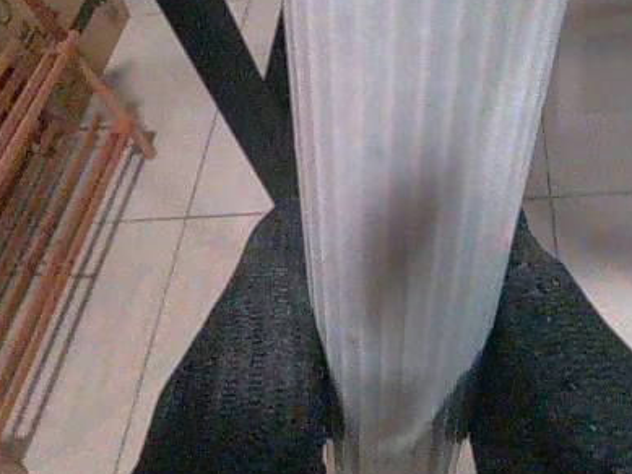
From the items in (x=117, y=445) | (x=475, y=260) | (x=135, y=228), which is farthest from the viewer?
(x=135, y=228)

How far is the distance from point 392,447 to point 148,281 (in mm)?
963

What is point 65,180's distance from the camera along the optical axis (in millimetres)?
1112

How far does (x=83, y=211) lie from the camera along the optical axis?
1025 millimetres

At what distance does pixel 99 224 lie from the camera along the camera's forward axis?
1098 millimetres

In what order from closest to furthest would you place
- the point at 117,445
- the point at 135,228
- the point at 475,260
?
1. the point at 475,260
2. the point at 117,445
3. the point at 135,228

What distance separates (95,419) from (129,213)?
334 millimetres

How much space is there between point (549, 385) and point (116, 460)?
2.963ft

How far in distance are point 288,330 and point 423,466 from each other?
2.9 cm

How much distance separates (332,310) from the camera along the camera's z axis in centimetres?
6.6

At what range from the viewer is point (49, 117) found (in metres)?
1.153

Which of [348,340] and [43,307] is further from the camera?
[43,307]

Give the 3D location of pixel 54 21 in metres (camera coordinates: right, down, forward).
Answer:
(-0.393, -0.323, 0.969)

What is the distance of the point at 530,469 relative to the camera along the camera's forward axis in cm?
6.4

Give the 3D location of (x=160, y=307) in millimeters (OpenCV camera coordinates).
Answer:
(-227, 102, 971)

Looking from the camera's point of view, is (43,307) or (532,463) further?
(43,307)

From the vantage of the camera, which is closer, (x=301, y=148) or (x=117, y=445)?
(x=301, y=148)

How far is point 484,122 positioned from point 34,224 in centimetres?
115.4

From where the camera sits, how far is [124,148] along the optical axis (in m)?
1.083

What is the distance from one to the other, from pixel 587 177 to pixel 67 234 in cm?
75.2

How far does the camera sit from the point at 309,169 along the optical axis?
6.0cm

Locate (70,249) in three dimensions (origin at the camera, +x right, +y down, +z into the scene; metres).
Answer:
(-0.371, 0.018, 1.005)

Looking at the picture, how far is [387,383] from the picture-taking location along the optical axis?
6.8 centimetres
